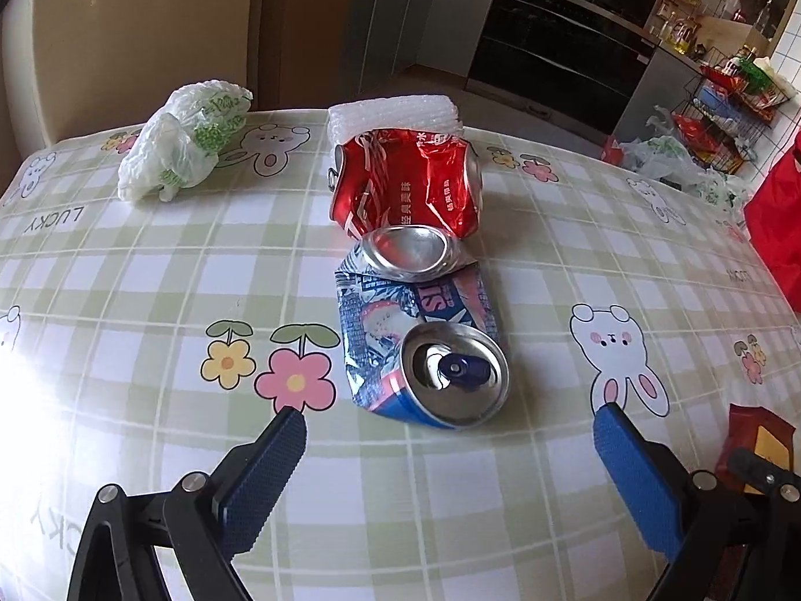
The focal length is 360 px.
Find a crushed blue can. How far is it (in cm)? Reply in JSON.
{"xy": [421, 354], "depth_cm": 15.8}
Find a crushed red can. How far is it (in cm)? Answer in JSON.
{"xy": [392, 176], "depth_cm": 22.6}
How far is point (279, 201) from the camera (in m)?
0.235
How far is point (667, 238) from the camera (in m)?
0.356
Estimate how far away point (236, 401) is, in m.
0.148
